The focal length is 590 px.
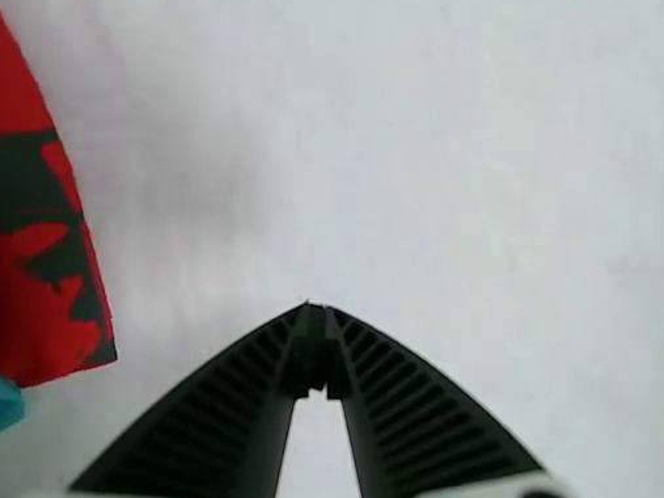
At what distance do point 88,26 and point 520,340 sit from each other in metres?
0.134

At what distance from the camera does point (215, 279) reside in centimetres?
15.6

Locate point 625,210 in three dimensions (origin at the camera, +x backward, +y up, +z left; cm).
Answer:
(-14.8, 1.0, -7.3)

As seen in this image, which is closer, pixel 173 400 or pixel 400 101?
pixel 173 400

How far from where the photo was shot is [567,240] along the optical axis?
0.501 ft

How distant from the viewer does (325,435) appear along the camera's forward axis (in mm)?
175

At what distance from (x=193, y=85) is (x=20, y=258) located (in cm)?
5.3

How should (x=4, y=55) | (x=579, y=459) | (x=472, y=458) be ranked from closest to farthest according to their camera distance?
(x=472, y=458) → (x=4, y=55) → (x=579, y=459)

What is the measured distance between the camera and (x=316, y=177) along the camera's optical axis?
0.482 ft

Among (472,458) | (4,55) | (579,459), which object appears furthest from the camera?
(579,459)

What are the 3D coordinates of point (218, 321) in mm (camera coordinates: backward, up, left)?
(-162, -20, 31)

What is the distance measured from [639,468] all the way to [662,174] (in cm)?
9.2

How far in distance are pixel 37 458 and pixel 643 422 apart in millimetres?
177

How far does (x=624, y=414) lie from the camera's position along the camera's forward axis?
17.3 centimetres

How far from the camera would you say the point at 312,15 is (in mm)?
132

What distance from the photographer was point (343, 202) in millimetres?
150

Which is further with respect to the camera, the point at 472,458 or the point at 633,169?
the point at 633,169

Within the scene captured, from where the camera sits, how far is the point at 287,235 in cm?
15.3

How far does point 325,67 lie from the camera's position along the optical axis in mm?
136

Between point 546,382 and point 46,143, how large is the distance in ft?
0.468

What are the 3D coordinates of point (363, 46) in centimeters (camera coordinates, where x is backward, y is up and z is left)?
(-13.5, 4.6, -0.7)

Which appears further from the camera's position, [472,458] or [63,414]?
[63,414]

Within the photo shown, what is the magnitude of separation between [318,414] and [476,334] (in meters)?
0.050
